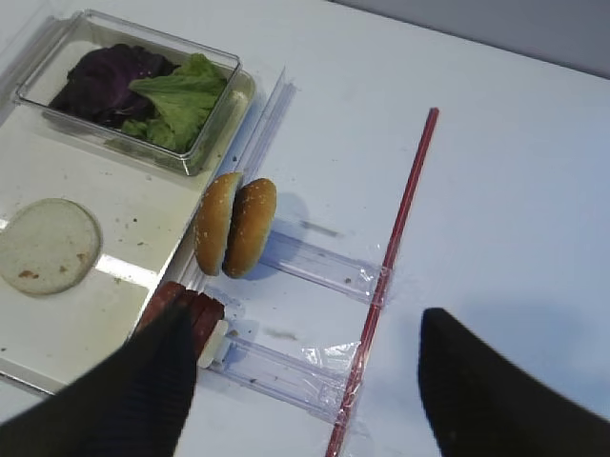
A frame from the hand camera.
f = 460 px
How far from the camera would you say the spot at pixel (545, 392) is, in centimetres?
7.9cm

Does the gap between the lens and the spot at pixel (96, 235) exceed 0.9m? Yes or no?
no

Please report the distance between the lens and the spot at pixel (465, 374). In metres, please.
0.089m

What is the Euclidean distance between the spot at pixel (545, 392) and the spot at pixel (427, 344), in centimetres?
3.3cm

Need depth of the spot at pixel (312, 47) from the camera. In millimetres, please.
574mm

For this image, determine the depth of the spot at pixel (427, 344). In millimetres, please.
110mm

